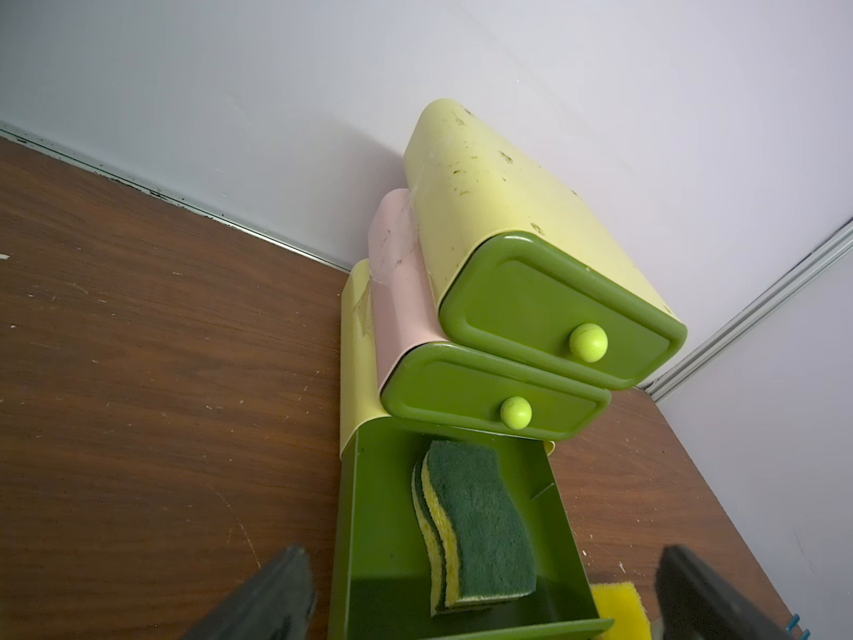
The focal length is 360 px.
From the tips of the fingers, how far is it to the sponge? Measure in centimetres. Reply in plain English.
The sponge is 19.6 cm away.
